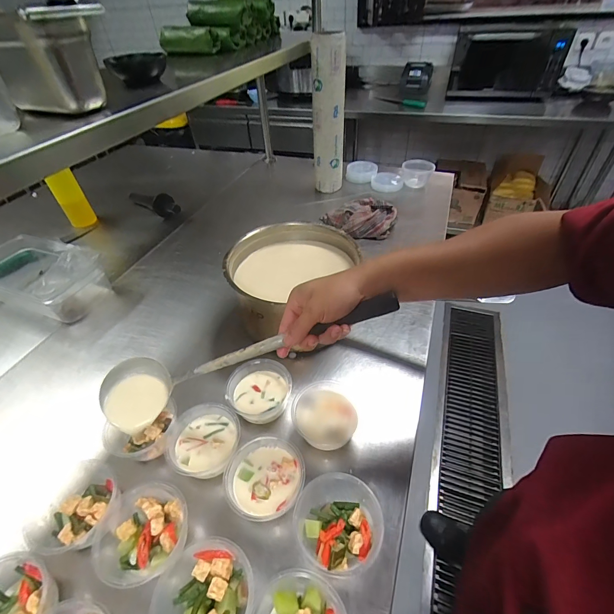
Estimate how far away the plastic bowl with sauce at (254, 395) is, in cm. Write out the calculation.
Opposite edges: (225, 391), (291, 391)
Actual size ≈ 10.8 cm
Apparent size = 291 - 225 = 66 px
Focal length ≈ 330 px
Depth = focal length · actual size / apparent size = 330 · 10.8 / 66 = 54.0 cm
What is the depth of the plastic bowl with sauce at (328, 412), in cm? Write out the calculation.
Opposite edges: (324, 381), (324, 451)
Actual size ≈ 10.9 cm
Apparent size = 451 - 381 = 70 px
Depth = focal length · actual size / apparent size = 330 · 10.9 / 70 = 51.4 cm
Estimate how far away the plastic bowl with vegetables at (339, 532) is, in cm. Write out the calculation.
Opposite edges: (338, 472), (339, 579)
Actual size ≈ 12.9 cm
Apparent size = √((339 - 338)² + (579 - 472)²) = 107 px
Depth = focal length · actual size / apparent size = 330 · 12.9 / 107 = 39.8 cm
